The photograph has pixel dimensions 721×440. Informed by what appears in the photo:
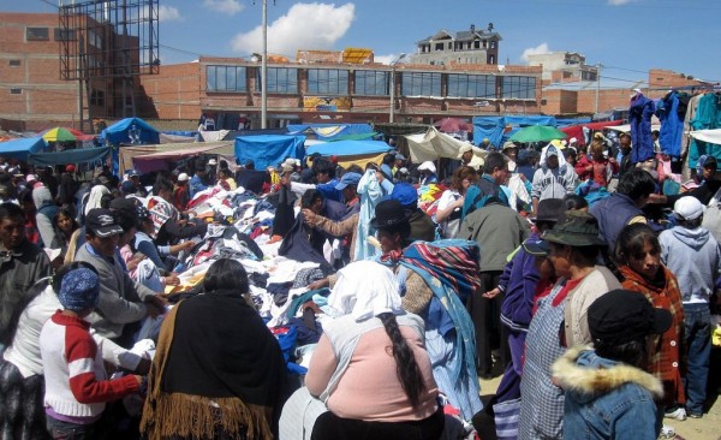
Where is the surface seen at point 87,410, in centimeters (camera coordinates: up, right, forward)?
(-91, -131, 306)

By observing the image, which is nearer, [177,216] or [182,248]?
[182,248]

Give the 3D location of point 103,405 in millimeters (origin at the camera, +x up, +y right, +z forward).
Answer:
(-910, -1258, 3127)

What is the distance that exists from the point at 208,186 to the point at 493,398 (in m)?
10.7

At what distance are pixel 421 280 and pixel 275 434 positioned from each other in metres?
1.20

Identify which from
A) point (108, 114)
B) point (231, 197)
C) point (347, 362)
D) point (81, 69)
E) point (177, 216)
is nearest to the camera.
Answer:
point (347, 362)

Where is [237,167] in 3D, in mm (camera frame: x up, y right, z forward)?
(1332, -3138, 16250)

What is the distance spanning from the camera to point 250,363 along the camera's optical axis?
2.89m

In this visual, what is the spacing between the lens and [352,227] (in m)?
6.38

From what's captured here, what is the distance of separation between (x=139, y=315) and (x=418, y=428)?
1.89 m

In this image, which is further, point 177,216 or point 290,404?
point 177,216

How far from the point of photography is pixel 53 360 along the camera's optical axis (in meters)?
2.98

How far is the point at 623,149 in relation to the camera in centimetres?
1010

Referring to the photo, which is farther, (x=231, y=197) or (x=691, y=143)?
(x=231, y=197)

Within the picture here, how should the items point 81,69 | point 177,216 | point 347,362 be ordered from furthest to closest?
1. point 81,69
2. point 177,216
3. point 347,362

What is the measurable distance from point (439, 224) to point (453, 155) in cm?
849

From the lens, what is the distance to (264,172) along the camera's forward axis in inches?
516

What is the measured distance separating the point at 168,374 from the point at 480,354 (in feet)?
10.6

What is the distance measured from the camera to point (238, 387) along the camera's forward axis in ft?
9.45

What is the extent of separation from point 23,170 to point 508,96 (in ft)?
162

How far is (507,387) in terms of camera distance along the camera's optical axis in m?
3.83

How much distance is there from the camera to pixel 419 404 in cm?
260

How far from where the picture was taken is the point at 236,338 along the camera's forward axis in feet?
9.27
